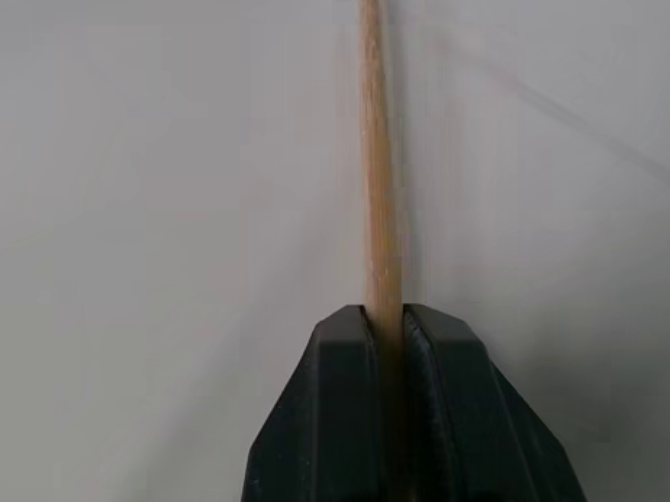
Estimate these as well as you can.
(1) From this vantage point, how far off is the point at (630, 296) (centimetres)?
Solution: Looks like 11.6 centimetres.
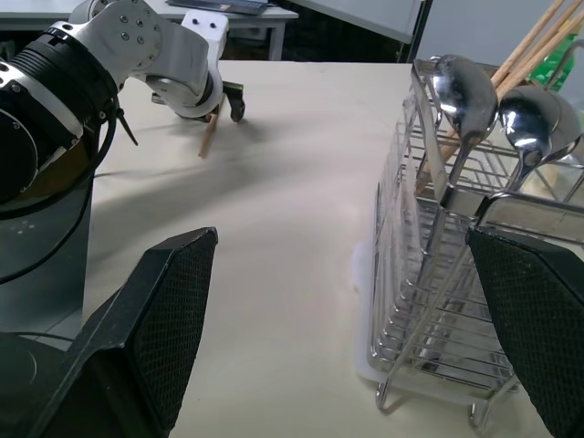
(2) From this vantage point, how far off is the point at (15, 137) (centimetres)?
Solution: Looks like 20.8 centimetres.
